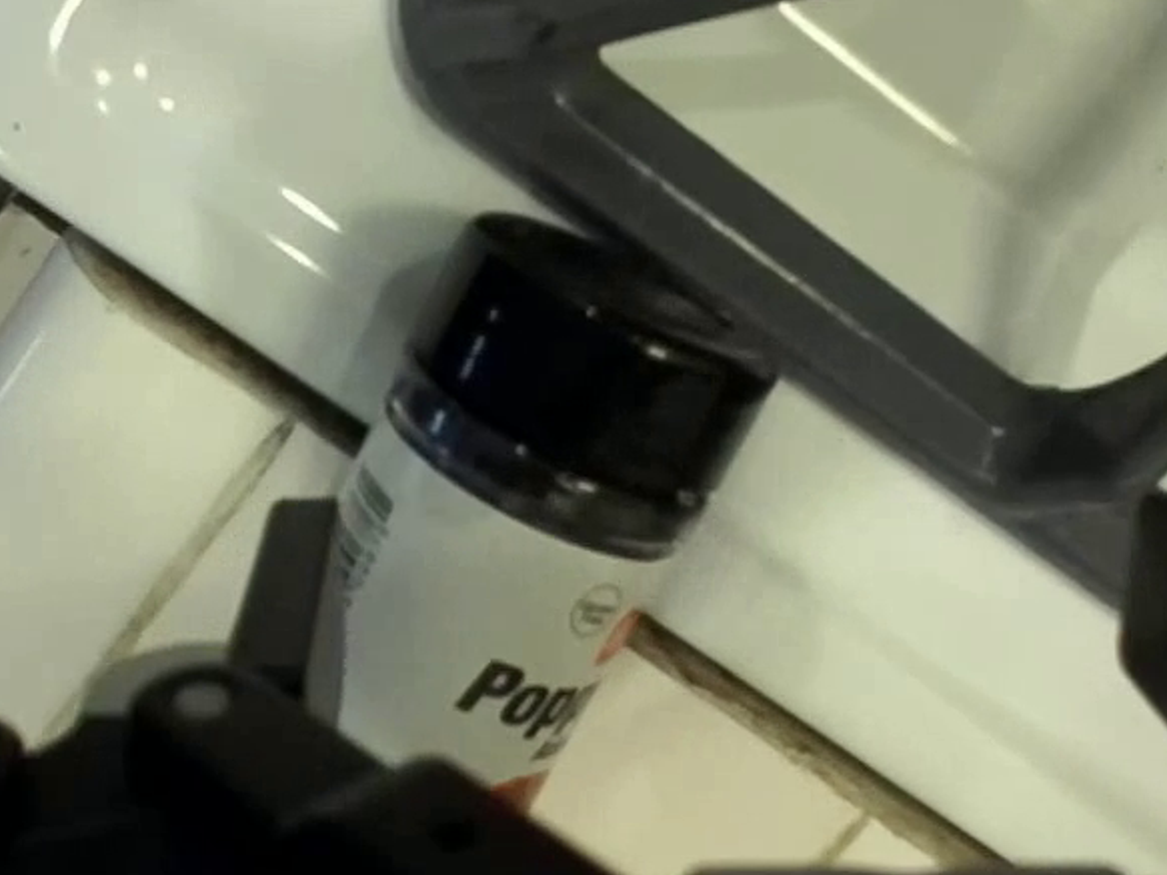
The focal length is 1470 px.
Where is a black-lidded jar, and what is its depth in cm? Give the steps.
Pixel: (503, 577)
Endpoints: (376, 440), (656, 586)
Size in the image = sqrt((656 - 376)^2 + (586 - 440)^2) = 316 px
Real size: about 4.0 cm
Depth = focal length * real size / size in the image = 1470 * 4.0 / 316 = 18.6 cm
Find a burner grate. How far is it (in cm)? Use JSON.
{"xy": [809, 309], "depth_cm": 21.0}
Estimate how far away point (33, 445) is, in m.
0.214
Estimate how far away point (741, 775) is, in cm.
22.8
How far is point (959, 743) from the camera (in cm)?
23.1
